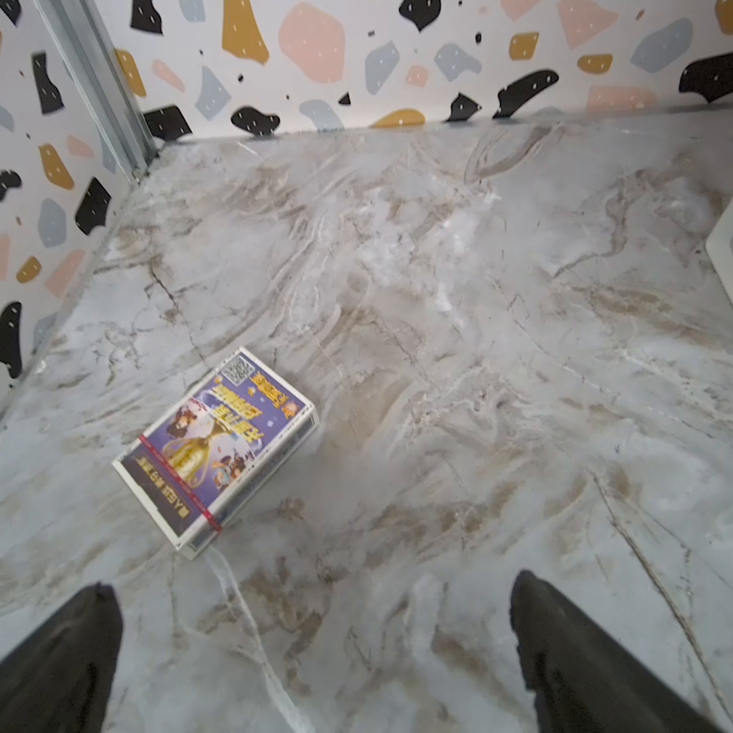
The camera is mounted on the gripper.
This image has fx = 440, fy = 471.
Input: What lateral offset do the fingertips have to make up to be aligned with the small box at (194, 467)? Roughly is fine.
Output: 6 cm left.
Input: Along the approach axis only, how far from the fingertips to the small box at (194, 467)? Roughly is fine.
Output: 10 cm.
